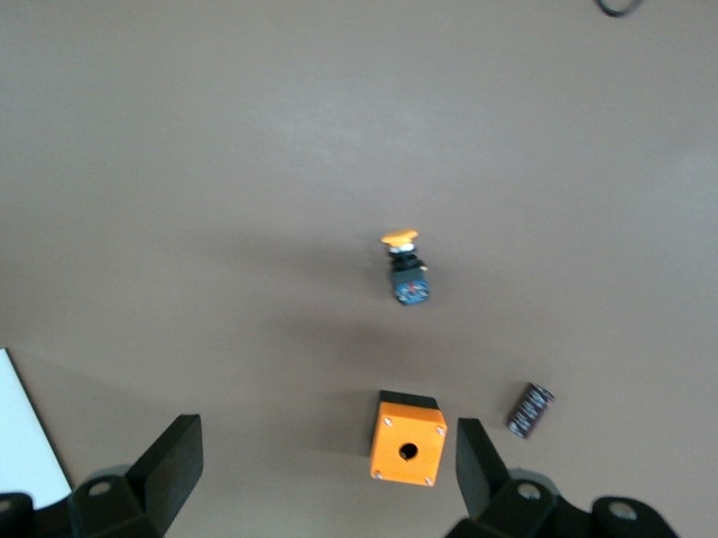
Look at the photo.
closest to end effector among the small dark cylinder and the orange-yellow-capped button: the orange-yellow-capped button
